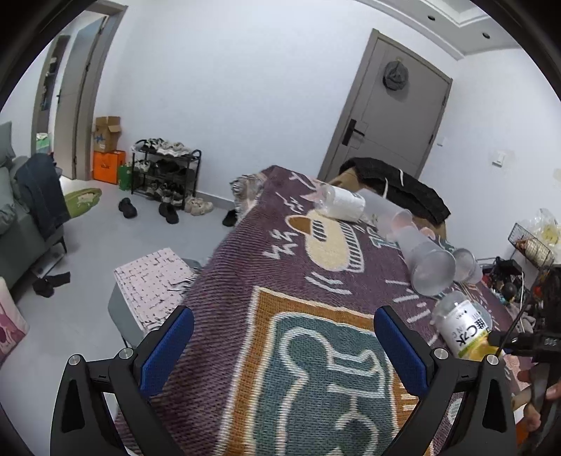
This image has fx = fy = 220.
Quick one: depth of the spot at pixel (355, 209) in m? Leave out the unit.

0.446

Can you tell me which is farther away, the spot at pixel (168, 191) or the spot at pixel (347, 366)?

spot at pixel (168, 191)

Which is nearest the camera out of the spot at pixel (387, 351) and the spot at pixel (349, 83)?

spot at pixel (387, 351)

